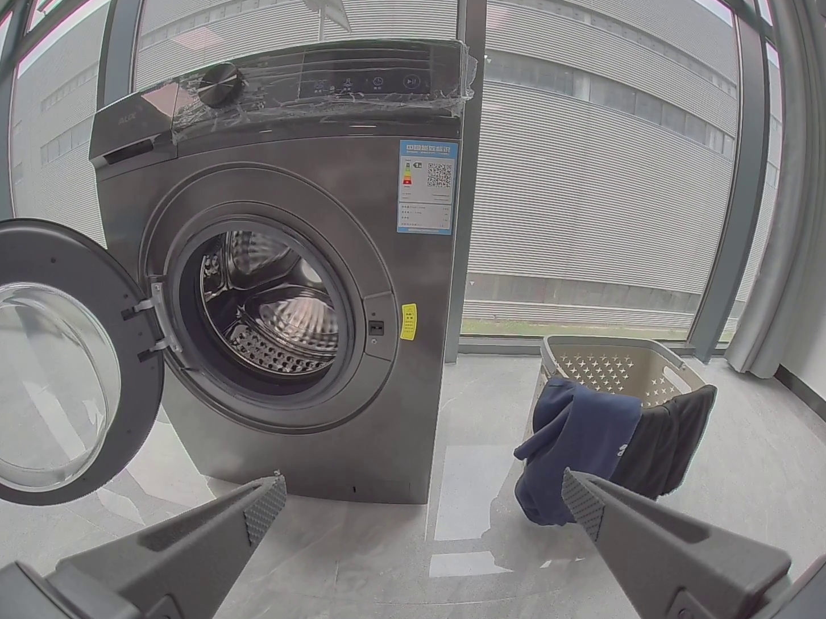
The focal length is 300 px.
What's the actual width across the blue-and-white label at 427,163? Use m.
Best guess: 0.067 metres.

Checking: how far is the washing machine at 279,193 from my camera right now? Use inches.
13.1 inches.

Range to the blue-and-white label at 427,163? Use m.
Depth: 0.313 metres.

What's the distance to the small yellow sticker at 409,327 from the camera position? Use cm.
It's roughly 41.0 centimetres from the lens.

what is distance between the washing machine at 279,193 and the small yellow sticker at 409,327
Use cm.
Straight line: 24.6 centimetres.

